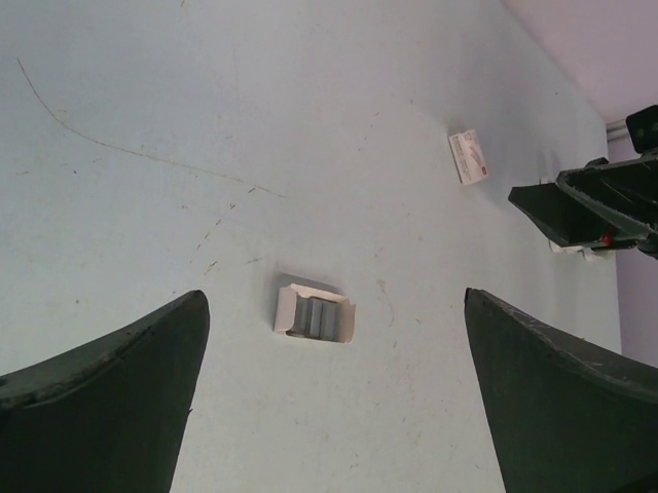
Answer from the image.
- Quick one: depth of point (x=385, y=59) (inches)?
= 16.3
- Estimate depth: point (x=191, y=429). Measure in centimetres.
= 25.2
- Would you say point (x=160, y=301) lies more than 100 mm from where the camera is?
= Yes
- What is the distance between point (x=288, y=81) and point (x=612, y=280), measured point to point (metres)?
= 0.692
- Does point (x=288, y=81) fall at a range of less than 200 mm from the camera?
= No
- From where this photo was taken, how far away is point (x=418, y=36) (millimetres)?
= 455
